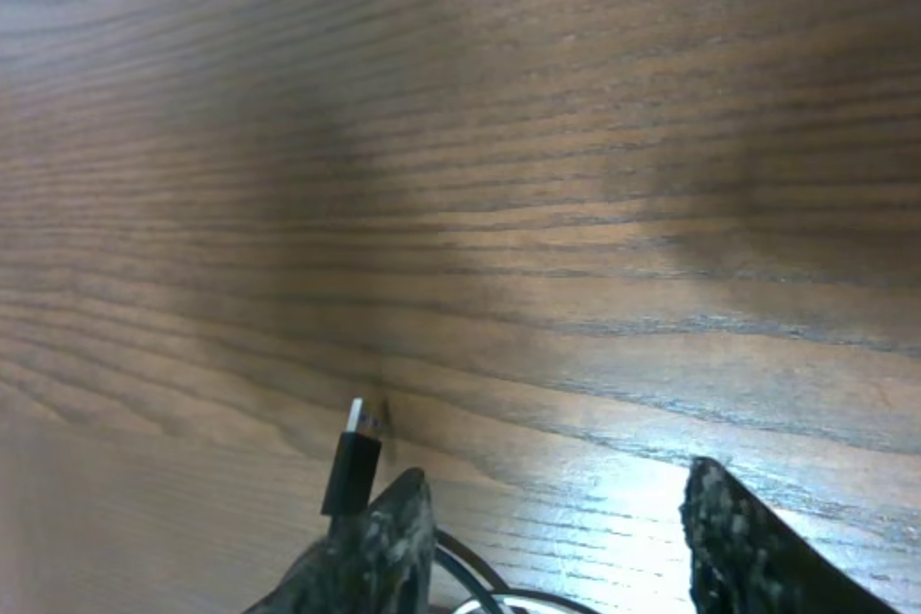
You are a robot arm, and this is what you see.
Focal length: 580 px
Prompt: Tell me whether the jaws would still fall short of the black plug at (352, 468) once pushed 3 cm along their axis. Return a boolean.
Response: True

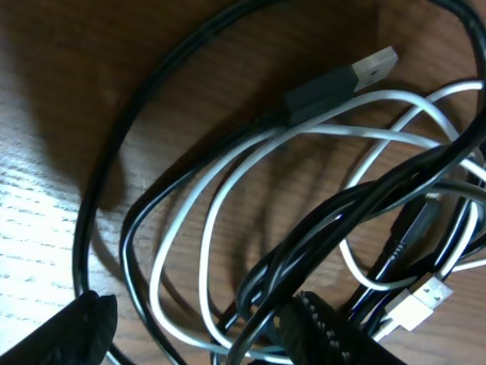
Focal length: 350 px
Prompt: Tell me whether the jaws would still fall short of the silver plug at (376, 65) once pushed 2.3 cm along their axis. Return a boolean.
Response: True

